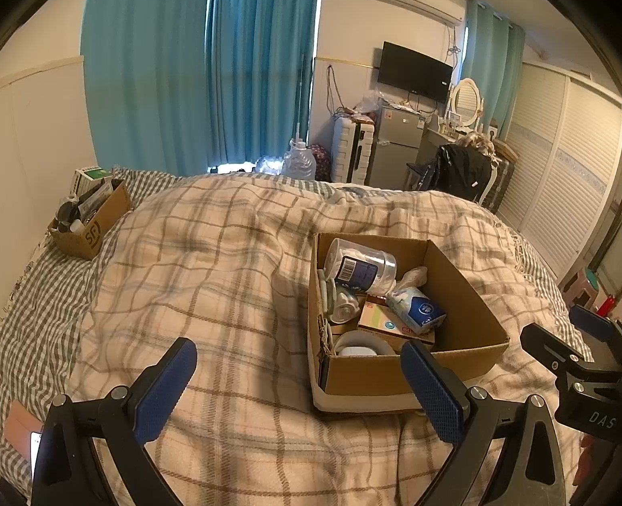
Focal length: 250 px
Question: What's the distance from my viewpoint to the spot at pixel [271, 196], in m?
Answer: roughly 0.451 m

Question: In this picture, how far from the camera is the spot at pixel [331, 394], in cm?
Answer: roughly 18.2 cm

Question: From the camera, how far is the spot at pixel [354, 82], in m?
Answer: roughly 1.828 m

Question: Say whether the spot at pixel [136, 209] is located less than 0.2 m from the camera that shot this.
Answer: no

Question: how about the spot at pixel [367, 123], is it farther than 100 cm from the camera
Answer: yes

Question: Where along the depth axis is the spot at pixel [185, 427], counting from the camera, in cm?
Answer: roughly 14.0 cm

